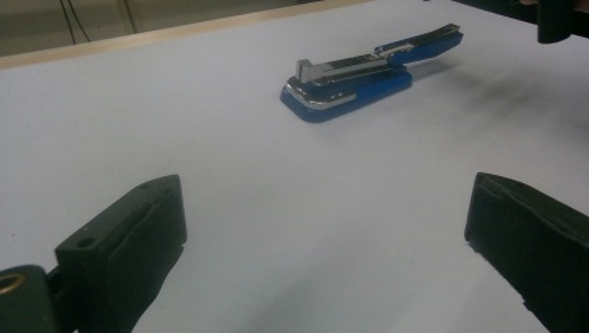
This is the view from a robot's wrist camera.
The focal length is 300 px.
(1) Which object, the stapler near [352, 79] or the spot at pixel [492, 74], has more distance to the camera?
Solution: That would be the spot at pixel [492, 74].
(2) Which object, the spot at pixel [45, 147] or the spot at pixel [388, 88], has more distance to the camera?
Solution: That would be the spot at pixel [388, 88].
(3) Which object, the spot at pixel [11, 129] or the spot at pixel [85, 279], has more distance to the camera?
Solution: That would be the spot at pixel [11, 129].
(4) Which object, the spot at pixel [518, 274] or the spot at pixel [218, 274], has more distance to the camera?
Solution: That would be the spot at pixel [218, 274].
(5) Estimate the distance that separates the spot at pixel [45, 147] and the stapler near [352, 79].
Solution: roughly 24.9 centimetres
